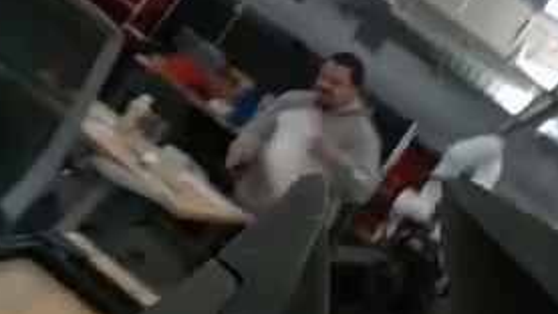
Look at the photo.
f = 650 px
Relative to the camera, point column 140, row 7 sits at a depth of 16.2ft.
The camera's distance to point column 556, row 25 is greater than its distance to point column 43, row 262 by 10.7ft.
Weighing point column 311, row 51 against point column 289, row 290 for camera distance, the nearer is point column 289, row 290.
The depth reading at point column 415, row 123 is 16.3ft.
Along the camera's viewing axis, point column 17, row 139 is 5.6ft out.
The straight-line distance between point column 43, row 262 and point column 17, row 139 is 3.2ft.
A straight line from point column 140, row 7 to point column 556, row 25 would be 9.9ft long.
